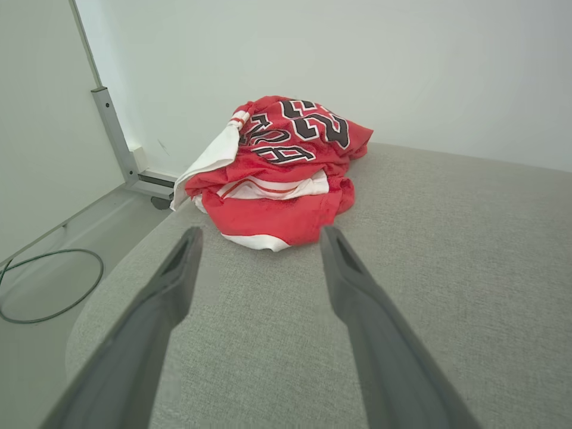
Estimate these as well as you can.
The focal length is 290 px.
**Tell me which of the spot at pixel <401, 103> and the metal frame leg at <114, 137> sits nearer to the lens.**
The spot at pixel <401, 103>.

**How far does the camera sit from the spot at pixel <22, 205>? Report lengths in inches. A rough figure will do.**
25 in.

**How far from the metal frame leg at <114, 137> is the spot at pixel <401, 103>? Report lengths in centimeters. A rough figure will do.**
79 cm.

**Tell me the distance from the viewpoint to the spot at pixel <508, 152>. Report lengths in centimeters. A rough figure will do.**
62 cm.

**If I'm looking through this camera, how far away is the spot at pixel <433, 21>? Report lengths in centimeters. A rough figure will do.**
55 cm.

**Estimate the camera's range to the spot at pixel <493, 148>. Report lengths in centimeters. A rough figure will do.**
63 cm.

